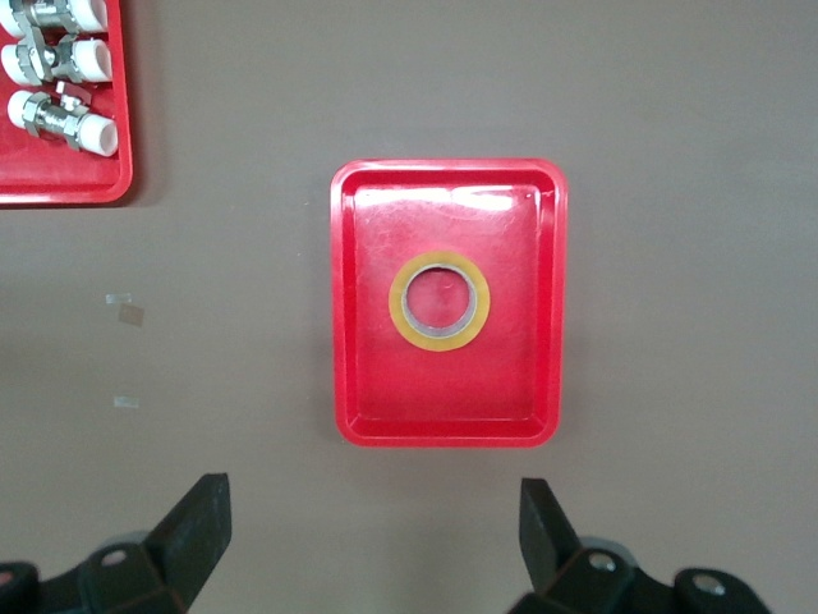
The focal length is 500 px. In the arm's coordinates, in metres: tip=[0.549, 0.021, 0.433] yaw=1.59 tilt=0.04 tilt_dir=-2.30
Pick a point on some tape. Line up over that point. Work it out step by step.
Tape: pixel (427, 338)
Going straight down, the gripper lands at: (409, 330)
Error right in the image ≈ 0.020 m
Error up in the image ≈ -0.009 m
Image right, in the arm's axes = (cos(yaw), sin(yaw)) = (cos(1.59), sin(1.59)) = (-0.019, 1.000)
Image up, in the arm's axes = (-sin(yaw), cos(yaw)) = (-1.000, -0.019)
Move = error right · image right + error up · image up = 0.020 · (-0.019, 1.000) + (-0.009) · (-1.000, -0.019) = (0.009, 0.020) m
Goal = tip + move = (0.549, 0.021) + (0.009, 0.020) = (0.558, 0.041) m
Distance to move = √(0.009² + 0.020²) = 0.022 m
Lined up before the move (within 0.02 m)? 0.022 ≥ 0.02, so no
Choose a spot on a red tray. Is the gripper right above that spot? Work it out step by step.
Red tray: pixel (422, 384)
Going straight down, the gripper lands at: (409, 330)
Error right in the image ≈ 0.014 m
Error up in the image ≈ -0.073 m
Image right, in the arm's axes = (cos(yaw), sin(yaw)) = (cos(1.59), sin(1.59)) = (-0.019, 1.000)
Image up, in the arm's axes = (-sin(yaw), cos(yaw)) = (-1.000, -0.019)
Move = error right · image right + error up · image up = 0.014 · (-0.019, 1.000) + (-0.073) · (-1.000, -0.019) = (0.073, 0.015) m
Goal = tip + move = (0.549, 0.021) + (0.073, 0.015) = (0.622, 0.036) m
Distance to move = √(0.073² + 0.015²) = 0.075 m
Lined up (within 0.02 m)? 0.075 ≥ 0.02, so no
